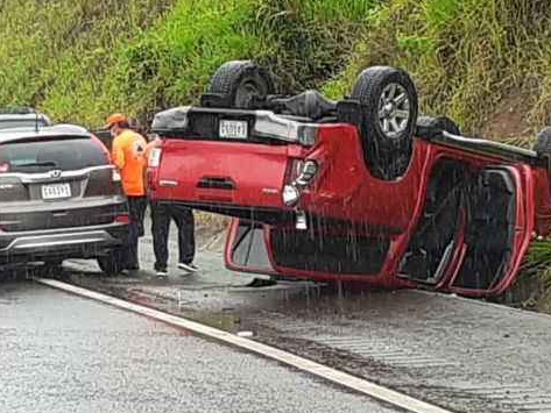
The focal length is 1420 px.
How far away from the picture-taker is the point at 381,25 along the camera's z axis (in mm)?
19177

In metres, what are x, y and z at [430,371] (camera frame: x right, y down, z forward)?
(0.99, 1.06, 9.13)

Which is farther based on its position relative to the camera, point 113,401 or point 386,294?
point 386,294

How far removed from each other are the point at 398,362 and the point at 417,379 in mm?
623

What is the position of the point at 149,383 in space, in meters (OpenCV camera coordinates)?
(-0.77, 1.09, 8.76)

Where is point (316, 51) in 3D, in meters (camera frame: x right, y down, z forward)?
(0.62, -2.37, 21.73)

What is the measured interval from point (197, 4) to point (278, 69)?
14.2 ft

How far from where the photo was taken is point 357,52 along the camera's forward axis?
19750mm

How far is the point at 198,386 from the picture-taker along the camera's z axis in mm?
8637

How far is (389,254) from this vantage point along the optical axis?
12260mm

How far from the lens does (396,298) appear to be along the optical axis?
1233 centimetres

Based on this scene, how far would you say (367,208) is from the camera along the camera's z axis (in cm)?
1163

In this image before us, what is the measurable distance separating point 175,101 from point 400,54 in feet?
18.4

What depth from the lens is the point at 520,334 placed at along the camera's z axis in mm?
10474

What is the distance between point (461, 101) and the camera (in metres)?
16.4

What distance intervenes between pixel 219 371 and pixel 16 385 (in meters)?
1.28

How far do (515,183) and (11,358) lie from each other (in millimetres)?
4693

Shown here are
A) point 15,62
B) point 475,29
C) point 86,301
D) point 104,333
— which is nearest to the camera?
point 104,333

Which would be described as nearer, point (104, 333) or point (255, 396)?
point (255, 396)

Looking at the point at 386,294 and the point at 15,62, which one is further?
the point at 15,62

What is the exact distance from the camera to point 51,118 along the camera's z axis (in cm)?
2848

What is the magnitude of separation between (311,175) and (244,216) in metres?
1.11

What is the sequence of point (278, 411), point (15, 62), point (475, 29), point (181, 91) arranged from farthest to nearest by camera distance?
point (15, 62) → point (181, 91) → point (475, 29) → point (278, 411)
